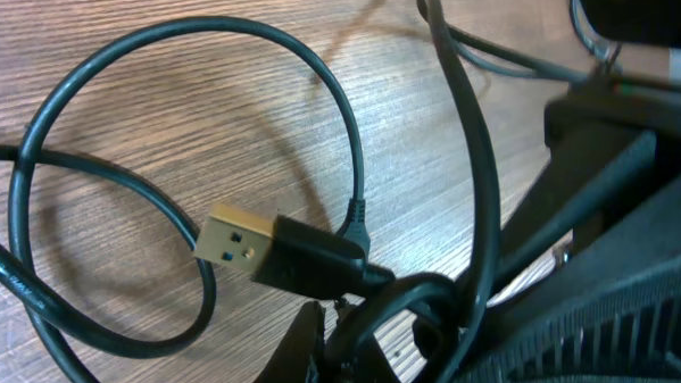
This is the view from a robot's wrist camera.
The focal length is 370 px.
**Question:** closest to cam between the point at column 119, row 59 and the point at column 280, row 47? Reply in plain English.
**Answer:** The point at column 119, row 59, it seems.

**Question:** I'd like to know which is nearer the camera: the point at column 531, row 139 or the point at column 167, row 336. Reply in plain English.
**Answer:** Closer: the point at column 167, row 336

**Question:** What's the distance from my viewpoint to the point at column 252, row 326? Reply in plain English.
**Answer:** The depth is 18.8cm.

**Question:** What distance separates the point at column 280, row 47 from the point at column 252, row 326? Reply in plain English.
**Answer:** Best guess: 14.8cm.

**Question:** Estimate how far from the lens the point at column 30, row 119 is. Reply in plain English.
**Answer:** That's 13.6cm.

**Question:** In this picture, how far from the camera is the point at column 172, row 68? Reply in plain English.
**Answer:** The depth is 16.5cm.

